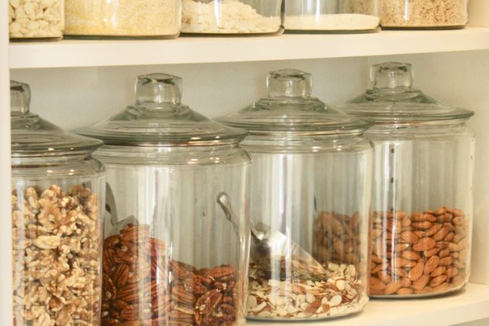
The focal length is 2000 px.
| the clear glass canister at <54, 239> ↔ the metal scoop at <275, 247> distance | 0.34 metres |
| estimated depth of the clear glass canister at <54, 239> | 1.93 metres |
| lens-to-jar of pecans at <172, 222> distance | 2.06 metres |
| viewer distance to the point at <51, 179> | 1.95 metres |
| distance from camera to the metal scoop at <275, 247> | 2.19 metres |
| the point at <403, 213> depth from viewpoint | 2.33 metres |
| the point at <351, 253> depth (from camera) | 2.23 metres |
